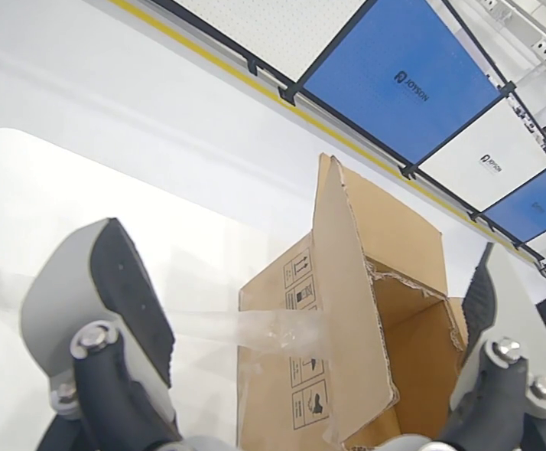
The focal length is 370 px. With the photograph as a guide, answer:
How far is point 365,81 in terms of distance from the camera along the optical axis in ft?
8.329

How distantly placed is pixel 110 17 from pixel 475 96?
99.78 inches

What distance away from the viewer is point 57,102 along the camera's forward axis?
1.323m

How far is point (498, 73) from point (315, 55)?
144.9 cm

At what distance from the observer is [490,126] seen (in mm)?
2960

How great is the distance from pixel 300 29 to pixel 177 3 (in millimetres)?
726

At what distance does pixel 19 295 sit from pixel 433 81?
287.0cm

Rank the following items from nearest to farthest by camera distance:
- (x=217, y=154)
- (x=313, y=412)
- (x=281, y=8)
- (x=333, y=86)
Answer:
(x=313, y=412) < (x=217, y=154) < (x=281, y=8) < (x=333, y=86)

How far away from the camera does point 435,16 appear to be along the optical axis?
2.218 metres

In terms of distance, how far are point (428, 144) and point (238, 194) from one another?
2.119 meters

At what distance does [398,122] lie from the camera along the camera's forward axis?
283.6cm

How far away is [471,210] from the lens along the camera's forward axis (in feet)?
12.527

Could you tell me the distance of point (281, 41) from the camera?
227.4cm

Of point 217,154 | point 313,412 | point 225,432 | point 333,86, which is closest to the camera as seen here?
point 313,412

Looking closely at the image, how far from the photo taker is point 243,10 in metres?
2.107

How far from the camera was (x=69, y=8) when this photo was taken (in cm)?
164.2

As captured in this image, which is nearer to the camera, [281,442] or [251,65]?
[281,442]

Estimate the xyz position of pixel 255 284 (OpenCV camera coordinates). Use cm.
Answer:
(-2.3, 8.0, 50.3)

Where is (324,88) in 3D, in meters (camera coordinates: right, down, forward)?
(0.365, -0.968, 2.556)

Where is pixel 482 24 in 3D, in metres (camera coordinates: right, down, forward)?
(3.204, -3.118, 5.274)

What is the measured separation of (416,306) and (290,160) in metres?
1.649

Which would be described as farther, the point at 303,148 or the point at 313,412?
the point at 303,148

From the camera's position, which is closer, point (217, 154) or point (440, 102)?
point (217, 154)
